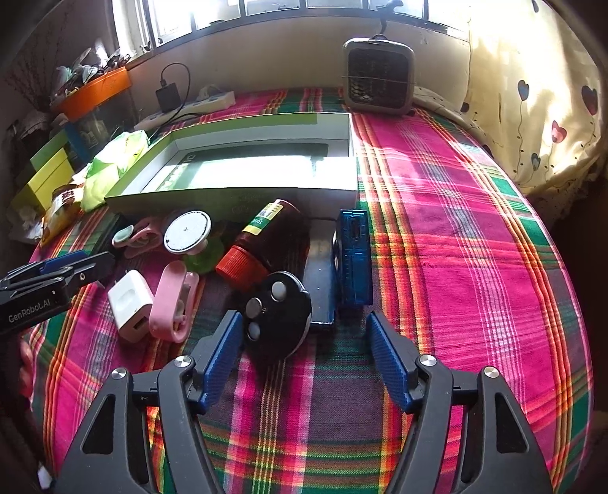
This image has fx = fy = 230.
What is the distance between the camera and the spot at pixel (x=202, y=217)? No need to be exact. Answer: 138 mm
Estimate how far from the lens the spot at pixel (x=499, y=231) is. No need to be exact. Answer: 155 mm
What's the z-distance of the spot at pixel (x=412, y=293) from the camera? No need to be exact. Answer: 131 mm
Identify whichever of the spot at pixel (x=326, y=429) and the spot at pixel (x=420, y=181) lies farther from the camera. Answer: the spot at pixel (x=420, y=181)
